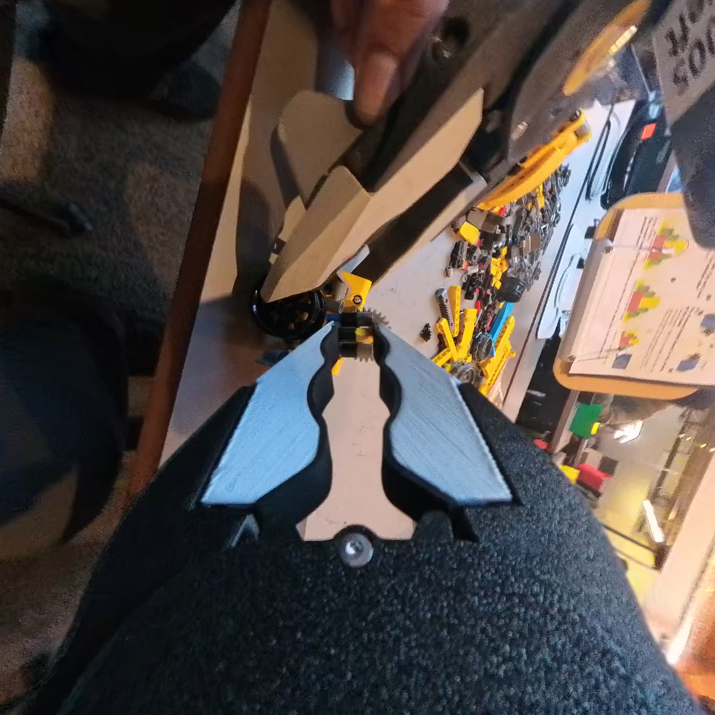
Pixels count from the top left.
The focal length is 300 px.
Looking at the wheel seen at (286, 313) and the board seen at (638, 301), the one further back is the board.
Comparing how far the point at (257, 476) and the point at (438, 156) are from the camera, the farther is the point at (438, 156).
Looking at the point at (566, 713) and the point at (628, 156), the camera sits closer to the point at (566, 713).
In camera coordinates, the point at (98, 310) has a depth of 46.7 cm.
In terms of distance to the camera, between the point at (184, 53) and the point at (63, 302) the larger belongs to the point at (63, 302).
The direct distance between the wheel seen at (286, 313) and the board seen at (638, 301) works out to 62.6 cm.
